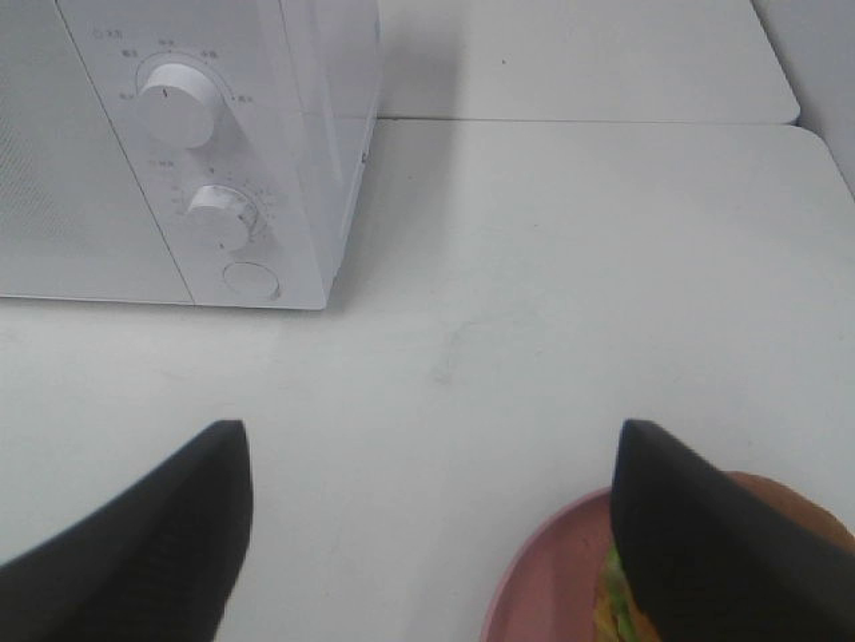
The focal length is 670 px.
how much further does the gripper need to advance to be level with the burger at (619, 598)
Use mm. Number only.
120
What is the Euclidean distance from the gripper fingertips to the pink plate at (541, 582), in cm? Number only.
25.0
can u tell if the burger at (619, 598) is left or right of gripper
right
